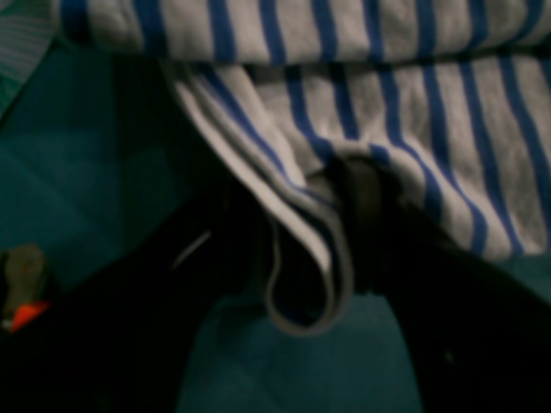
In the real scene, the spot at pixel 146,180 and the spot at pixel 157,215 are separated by 0.5 in, point to point.
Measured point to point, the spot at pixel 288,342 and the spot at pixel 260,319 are 0.6 in apart.
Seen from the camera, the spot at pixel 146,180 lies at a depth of 4.6 in.
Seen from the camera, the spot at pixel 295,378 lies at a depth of 5.0 in.
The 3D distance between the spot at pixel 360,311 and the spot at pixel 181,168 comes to 3.5 in.
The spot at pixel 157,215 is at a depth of 4.6 in.
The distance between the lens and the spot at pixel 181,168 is 4.5 in.
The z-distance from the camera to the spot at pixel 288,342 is 4.9 in.
